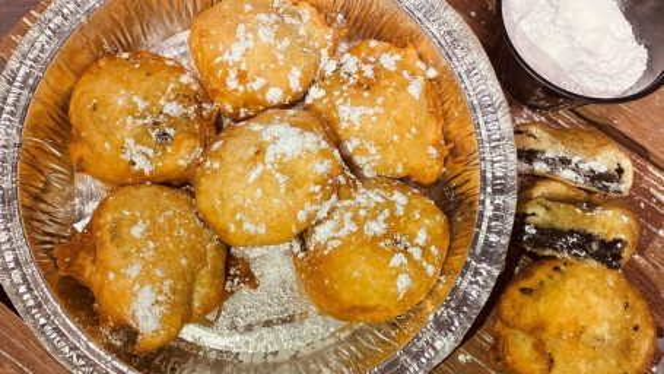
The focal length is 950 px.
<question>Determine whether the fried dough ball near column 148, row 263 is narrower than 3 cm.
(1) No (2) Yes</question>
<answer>1</answer>
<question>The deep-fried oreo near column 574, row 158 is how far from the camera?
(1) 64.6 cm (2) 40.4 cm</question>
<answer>2</answer>
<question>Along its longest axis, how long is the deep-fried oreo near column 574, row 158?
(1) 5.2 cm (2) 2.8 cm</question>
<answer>1</answer>
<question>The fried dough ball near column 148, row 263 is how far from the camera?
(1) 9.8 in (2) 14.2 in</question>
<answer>2</answer>
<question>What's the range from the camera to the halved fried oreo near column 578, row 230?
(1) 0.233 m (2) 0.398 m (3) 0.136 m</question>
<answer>2</answer>
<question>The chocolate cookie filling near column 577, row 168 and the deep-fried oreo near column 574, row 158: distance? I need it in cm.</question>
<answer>0.5 cm</answer>
